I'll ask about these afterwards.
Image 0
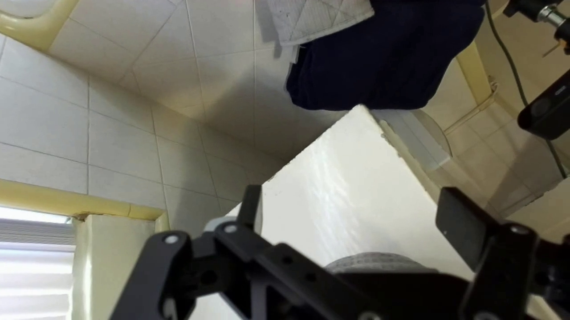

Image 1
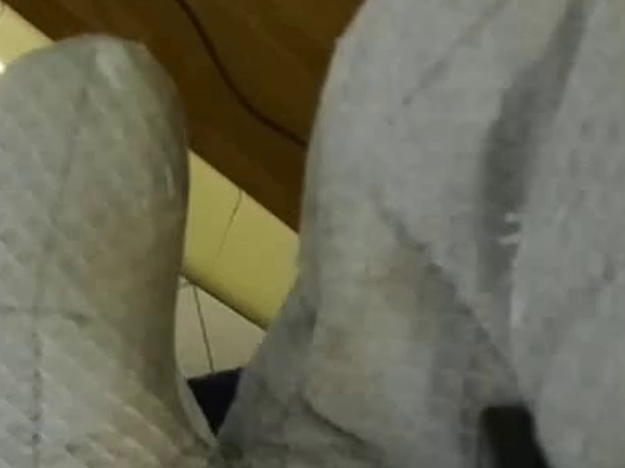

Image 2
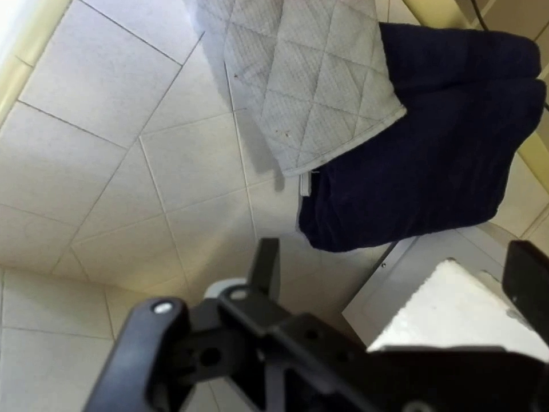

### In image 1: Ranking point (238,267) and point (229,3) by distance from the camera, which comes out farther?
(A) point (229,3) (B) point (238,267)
A

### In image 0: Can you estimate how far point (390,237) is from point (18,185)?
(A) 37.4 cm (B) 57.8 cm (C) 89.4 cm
A

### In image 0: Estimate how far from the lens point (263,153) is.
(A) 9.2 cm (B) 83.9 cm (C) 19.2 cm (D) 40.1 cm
B

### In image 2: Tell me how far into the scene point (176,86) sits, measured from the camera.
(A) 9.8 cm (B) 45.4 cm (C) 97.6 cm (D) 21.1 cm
B

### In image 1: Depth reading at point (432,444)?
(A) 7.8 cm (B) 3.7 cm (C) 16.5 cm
C

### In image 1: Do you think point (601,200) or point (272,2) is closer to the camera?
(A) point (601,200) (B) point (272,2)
A

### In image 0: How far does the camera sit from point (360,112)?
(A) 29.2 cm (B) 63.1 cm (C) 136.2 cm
A

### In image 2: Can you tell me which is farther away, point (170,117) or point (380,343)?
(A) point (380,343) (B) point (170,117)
B

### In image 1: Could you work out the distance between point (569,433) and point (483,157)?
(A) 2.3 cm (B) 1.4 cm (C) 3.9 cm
C

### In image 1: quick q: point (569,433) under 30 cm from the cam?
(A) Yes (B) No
A

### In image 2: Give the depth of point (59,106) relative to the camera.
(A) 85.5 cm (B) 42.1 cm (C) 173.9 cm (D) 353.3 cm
B

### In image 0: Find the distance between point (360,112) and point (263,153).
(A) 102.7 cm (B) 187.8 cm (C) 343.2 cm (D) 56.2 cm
D

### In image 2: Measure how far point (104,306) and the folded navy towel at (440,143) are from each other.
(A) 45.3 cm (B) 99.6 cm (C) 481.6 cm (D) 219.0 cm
A

